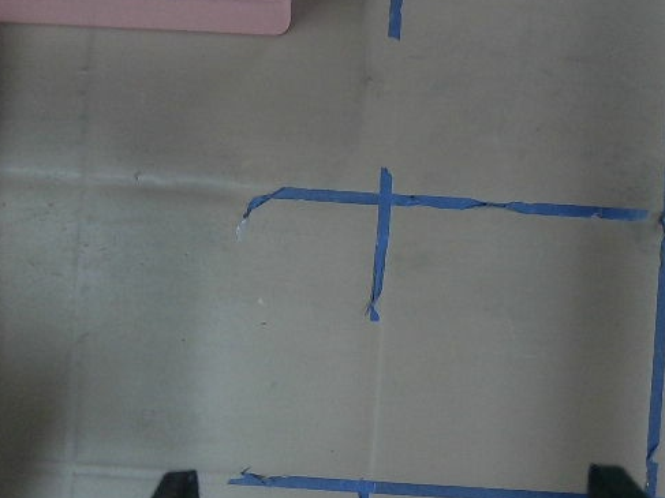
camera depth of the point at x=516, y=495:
52 centimeters
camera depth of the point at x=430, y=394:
53 centimeters
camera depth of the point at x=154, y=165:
53 centimeters
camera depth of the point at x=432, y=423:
53 centimeters
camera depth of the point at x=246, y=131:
53 centimeters
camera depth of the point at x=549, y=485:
52 centimeters
